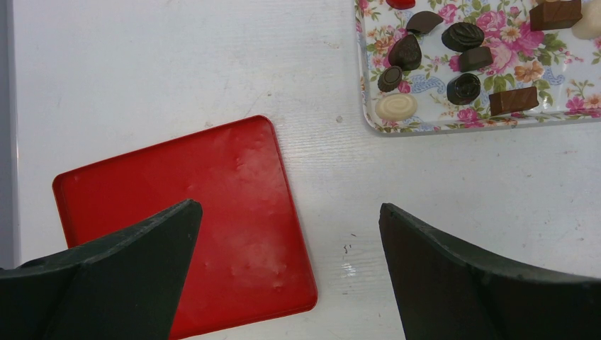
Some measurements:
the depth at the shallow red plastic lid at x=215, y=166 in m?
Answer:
The depth of the shallow red plastic lid at x=215, y=166 is 0.320 m.
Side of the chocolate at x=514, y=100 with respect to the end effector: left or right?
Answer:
The chocolate at x=514, y=100 lies to the gripper's right.
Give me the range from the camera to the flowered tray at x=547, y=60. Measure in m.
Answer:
In this image, the depth of the flowered tray at x=547, y=60 is roughly 0.286 m.
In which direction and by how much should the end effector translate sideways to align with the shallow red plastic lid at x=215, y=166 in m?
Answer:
The lateral move that lines the hand up with the shallow red plastic lid at x=215, y=166 is 0.083 m to the left.
